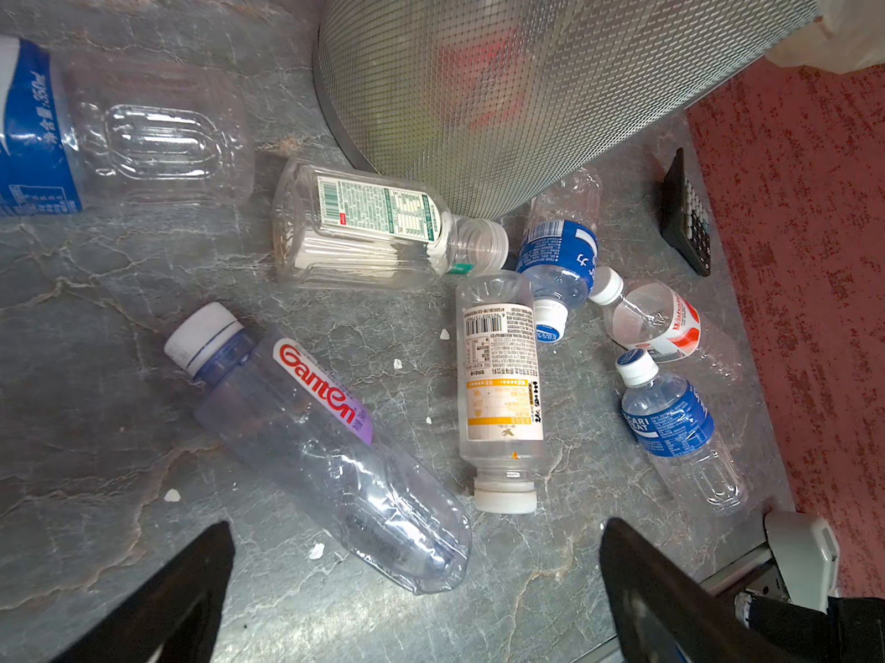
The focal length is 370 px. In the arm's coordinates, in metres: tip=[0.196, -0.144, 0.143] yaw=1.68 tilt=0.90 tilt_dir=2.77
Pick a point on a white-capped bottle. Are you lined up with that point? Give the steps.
White-capped bottle: pixel (499, 385)
Spot straight below the gripper: (305, 503)
Error right in the picture ~ 0.115 m
Error up in the picture ~ 0.060 m
Picture right, in the arm's axes = (cos(yaw), sin(yaw)) = (cos(1.68), sin(1.68)) = (-0.109, 0.994)
Picture up, in the arm's axes = (-sin(yaw), cos(yaw)) = (-0.994, -0.109)
Move = error right * picture right + error up * picture up = 0.115 * (-0.109, 0.994) + 0.060 * (-0.994, -0.109) = (-0.072, 0.108) m
New position = tip + move = (0.196, -0.144) + (-0.072, 0.108) = (0.124, -0.036) m
Length of the move = sqrt((-0.072)**2 + 0.108**2) = 0.130 m
Lined up (within 0.02 m)? 0.130 >= 0.02, so no
